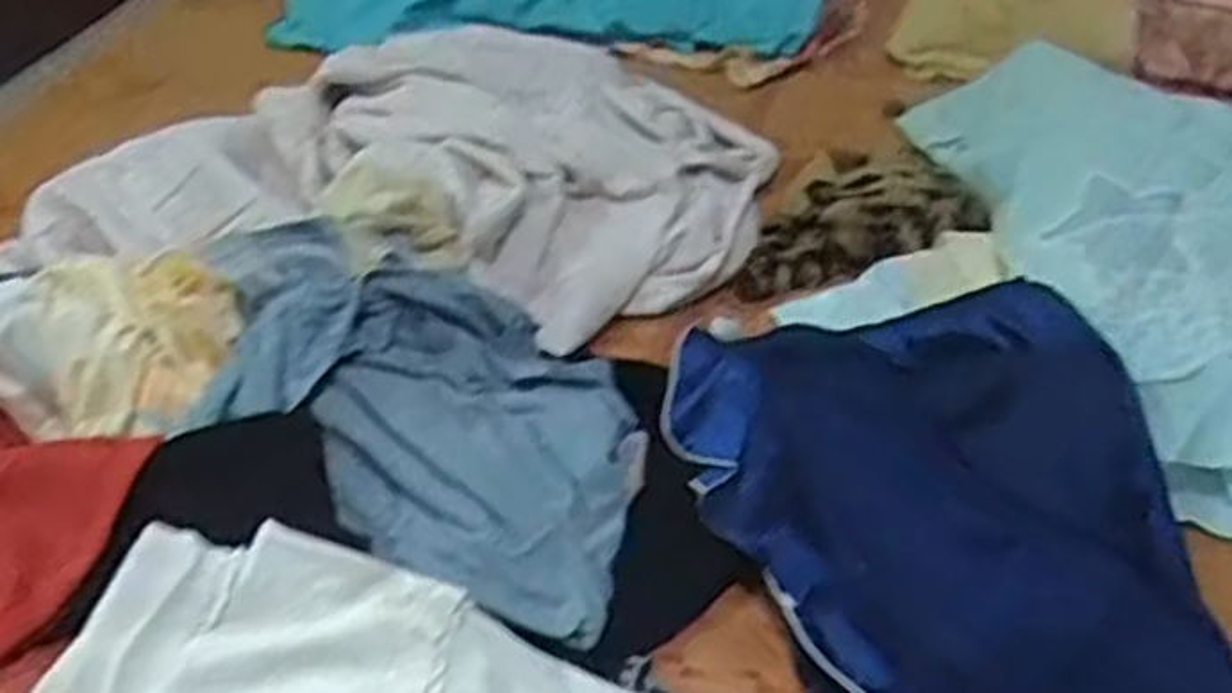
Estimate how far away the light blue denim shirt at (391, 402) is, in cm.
79.6
